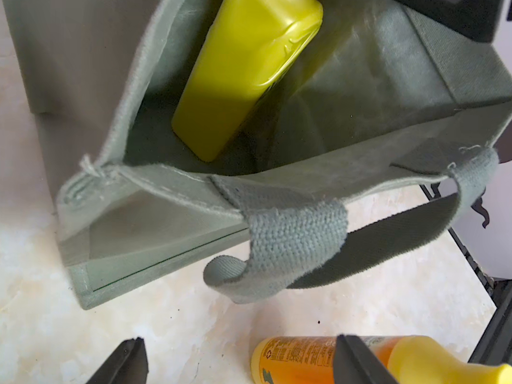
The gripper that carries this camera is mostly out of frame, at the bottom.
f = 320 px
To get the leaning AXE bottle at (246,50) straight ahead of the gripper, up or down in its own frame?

up

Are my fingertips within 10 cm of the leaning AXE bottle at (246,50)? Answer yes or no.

no

